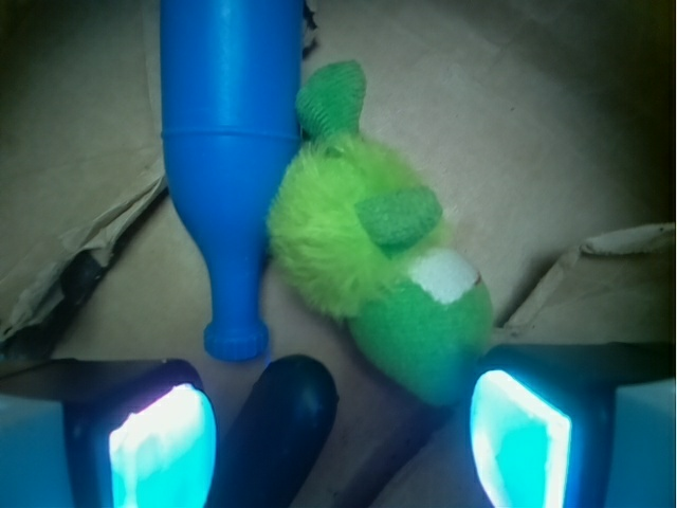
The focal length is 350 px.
Where in the image do you see the blue bottle, and how far from the camera (in inches)?
Answer: (229, 139), 3 in
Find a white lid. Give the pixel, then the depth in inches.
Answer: I don't see any white lid in this image.
